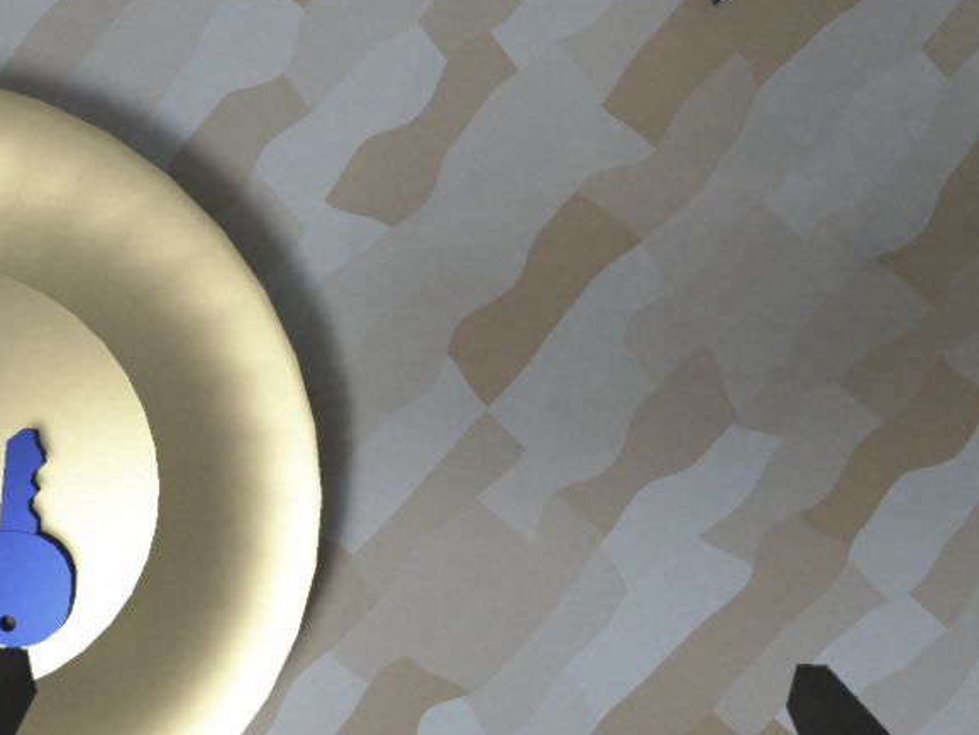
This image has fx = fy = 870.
finger-to-key gap: 5.0 inches
end effector tip to the plate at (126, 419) distance: 4.5 inches
Euclidean distance to the spot at (591, 376) from fingertips: 4.2 inches
